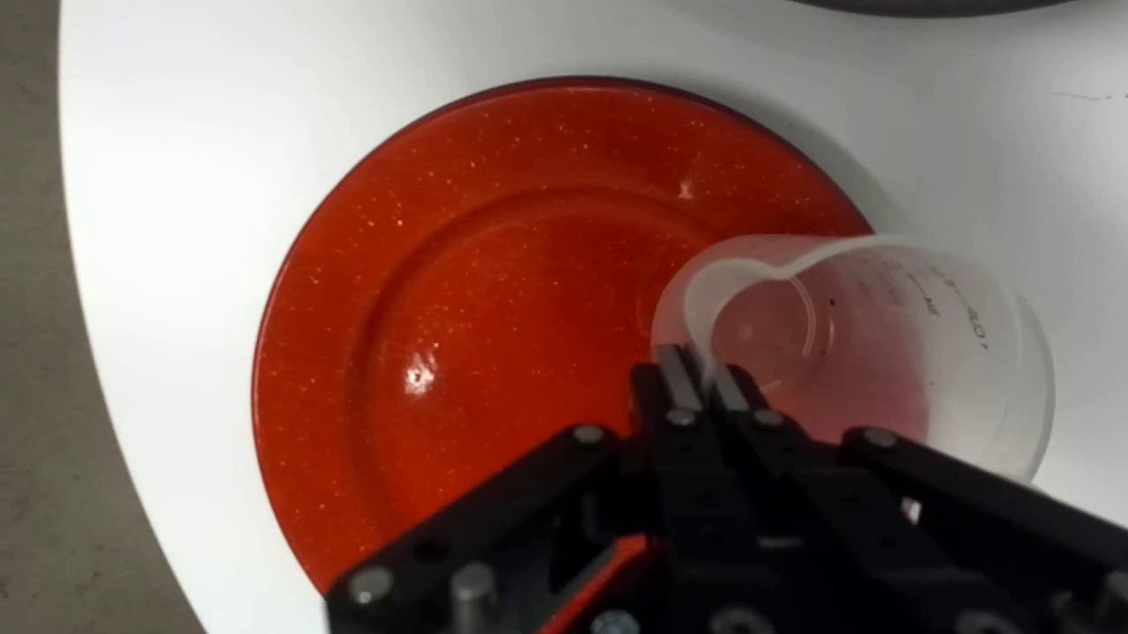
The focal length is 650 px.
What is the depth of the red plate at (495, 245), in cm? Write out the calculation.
True size ≈ 22.4 cm
Edges: (255, 417), (778, 138)
Size in the image = √((778 - 255)² + (417 - 138)²) = 593 px
Depth = focal length × true size / size in the image = 650 × 22.4 / 593 = 24.6 cm
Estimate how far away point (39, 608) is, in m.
1.275
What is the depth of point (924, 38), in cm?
23.7
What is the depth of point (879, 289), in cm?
21.2
